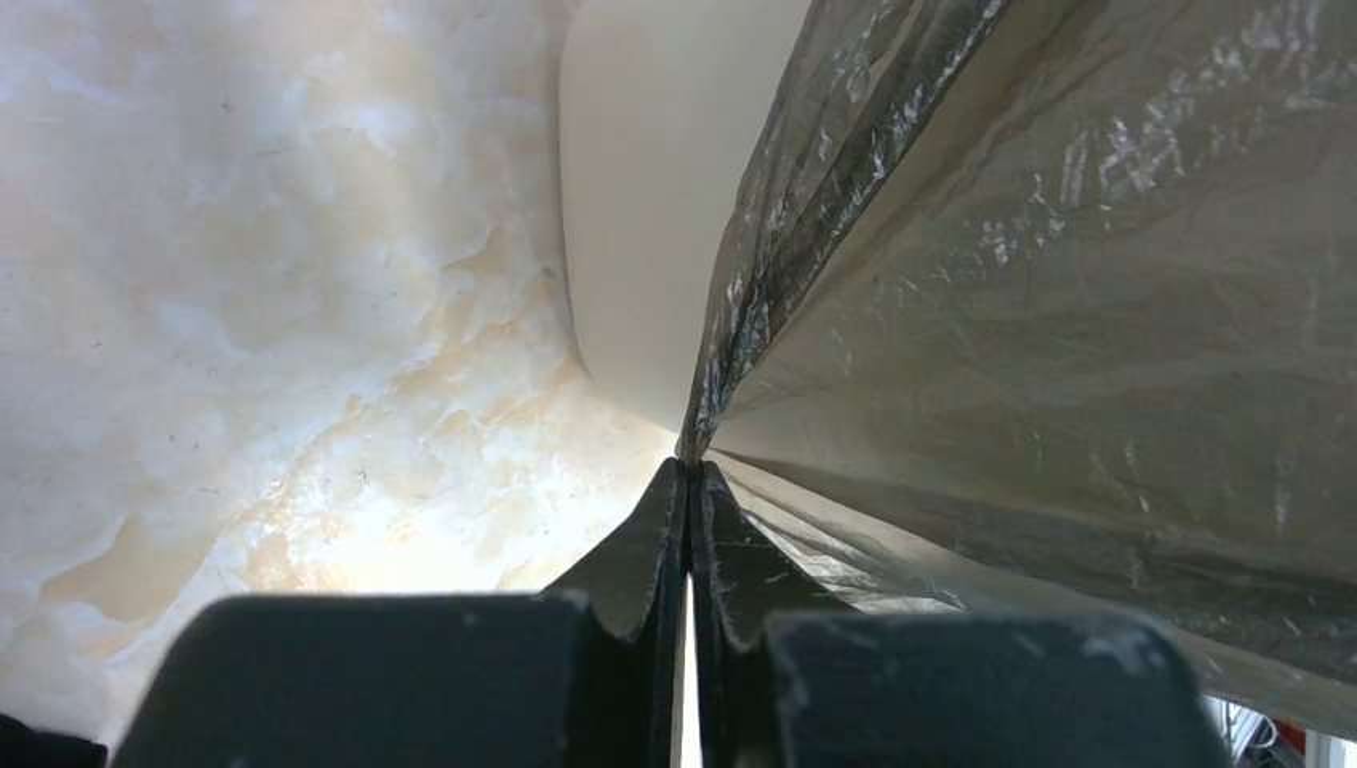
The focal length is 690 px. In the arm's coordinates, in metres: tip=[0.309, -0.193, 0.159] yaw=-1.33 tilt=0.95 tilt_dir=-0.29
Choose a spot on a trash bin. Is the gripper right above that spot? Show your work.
Trash bin: at (640, 192)
Where the gripper would land: (476, 407)
Gap right in the picture ~ 0.039 m
Gap up in the picture ~ 0.076 m
Picture right, in the arm's axes = (cos(yaw), sin(yaw)) = (cos(-1.33), sin(-1.33)) = (0.238, -0.971)
Picture up, in the arm's axes = (-sin(yaw), cos(yaw)) = (0.971, 0.238)
Move = gap right * picture right + gap up * picture up = 0.039 * (0.238, -0.971) + 0.076 * (0.971, 0.238) = (0.083, -0.020) m
Goal = tip + move = (0.309, -0.193) + (0.083, -0.020) = (0.392, -0.213) m
Distance to move = sqrt(0.083**2 + (-0.020)**2) = 0.085 m
Lined up (within 0.02 m)? 0.085 >= 0.02, so no
